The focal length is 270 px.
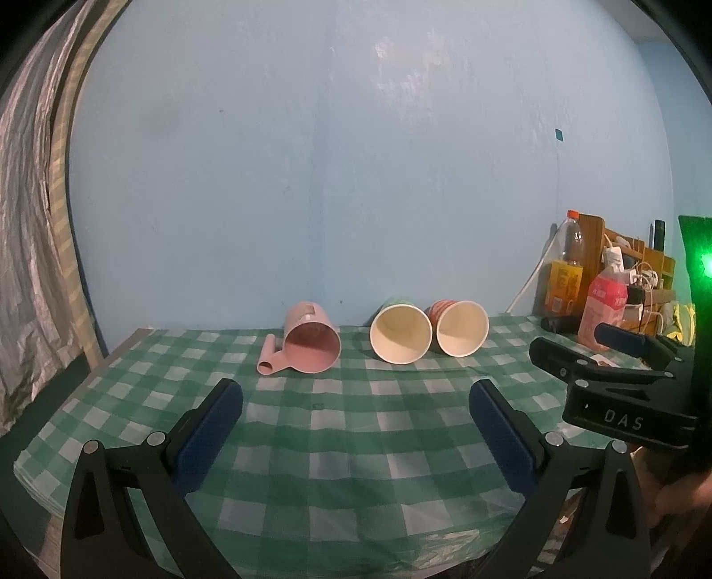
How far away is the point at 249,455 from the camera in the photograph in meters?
0.207

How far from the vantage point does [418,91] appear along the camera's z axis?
1.274 feet

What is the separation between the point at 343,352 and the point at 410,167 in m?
0.333

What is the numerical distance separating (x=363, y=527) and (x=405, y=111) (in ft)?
1.860

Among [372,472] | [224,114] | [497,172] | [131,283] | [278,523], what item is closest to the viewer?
[278,523]

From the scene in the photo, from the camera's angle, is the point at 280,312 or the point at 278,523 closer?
the point at 278,523

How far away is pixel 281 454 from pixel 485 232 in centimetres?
51.7

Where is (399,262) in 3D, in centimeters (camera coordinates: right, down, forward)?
(8.2, -6.7, 48.6)

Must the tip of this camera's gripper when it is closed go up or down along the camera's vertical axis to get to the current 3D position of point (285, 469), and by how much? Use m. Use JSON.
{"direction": "down", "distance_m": 0.111}

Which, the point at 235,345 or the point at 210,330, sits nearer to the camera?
the point at 235,345

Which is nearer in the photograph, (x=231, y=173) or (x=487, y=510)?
(x=487, y=510)

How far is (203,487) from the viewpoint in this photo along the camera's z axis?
0.530ft

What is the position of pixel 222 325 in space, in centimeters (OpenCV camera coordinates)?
(-24.1, 4.7, 46.0)

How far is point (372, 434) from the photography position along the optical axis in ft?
0.814

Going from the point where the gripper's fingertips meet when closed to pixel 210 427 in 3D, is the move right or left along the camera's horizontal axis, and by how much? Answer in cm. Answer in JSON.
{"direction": "left", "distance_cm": 4.9}

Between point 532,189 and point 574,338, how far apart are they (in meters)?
0.342

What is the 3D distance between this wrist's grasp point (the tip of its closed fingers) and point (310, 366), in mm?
243

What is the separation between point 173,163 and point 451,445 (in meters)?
0.575

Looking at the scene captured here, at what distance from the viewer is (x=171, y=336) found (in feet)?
1.330

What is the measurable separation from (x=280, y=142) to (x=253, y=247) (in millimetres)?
184

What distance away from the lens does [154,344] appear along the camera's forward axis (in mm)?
369

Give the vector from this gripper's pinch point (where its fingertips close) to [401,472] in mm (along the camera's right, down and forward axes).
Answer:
(41, 115, 71)

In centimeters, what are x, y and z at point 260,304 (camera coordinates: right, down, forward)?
(-16.6, 0.8, 46.3)

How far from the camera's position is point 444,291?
521 millimetres

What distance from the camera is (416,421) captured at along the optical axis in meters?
0.268

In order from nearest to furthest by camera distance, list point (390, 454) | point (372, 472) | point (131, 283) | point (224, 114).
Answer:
1. point (372, 472)
2. point (390, 454)
3. point (224, 114)
4. point (131, 283)

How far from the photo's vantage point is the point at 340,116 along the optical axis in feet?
1.270
